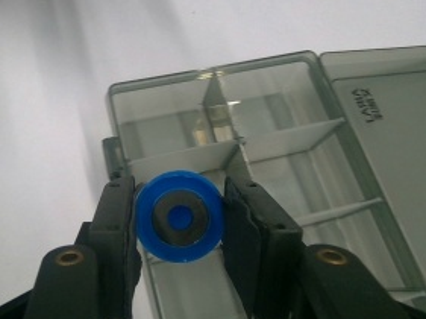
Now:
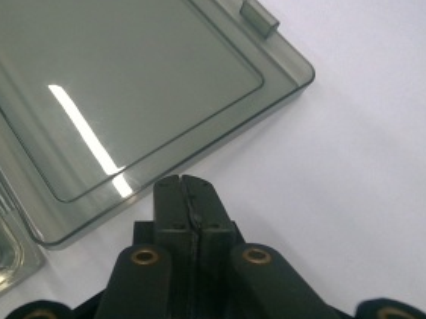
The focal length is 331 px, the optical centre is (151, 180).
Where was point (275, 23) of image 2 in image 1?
out of view
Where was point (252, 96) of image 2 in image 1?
out of view
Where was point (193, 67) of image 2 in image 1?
out of view
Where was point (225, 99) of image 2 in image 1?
out of view
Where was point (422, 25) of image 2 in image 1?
out of view
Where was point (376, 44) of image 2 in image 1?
out of view
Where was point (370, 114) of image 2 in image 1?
out of view
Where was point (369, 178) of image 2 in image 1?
out of view
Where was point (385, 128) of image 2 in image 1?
out of view
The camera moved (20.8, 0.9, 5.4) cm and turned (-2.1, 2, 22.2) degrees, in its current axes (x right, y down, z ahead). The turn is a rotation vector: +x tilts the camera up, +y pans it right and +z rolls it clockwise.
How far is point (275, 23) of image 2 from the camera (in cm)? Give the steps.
Match in image 1: out of view, so can't triangulate
Estimated depth ≈ 15.5 cm
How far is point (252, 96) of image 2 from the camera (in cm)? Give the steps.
Match in image 1: out of view, so can't triangulate
Estimated depth ≈ 15.5 cm
